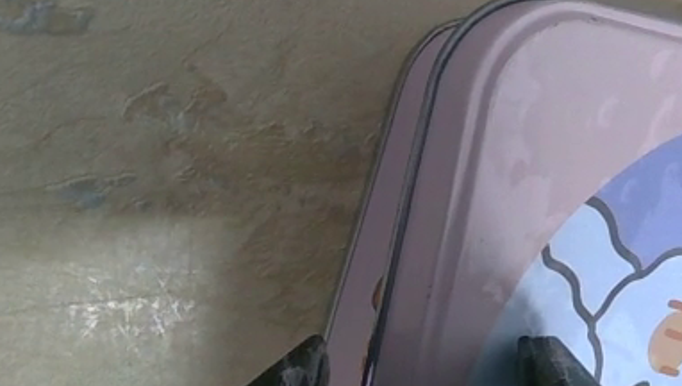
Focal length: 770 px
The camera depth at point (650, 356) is 16 cm.
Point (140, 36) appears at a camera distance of 16 cm.
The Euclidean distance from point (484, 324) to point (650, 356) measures 5 cm.
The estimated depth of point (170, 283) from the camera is 18 cm.
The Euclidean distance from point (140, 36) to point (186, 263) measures 5 cm.
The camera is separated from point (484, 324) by 14 cm.
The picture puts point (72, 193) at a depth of 16 cm.
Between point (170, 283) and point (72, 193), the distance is 3 cm.
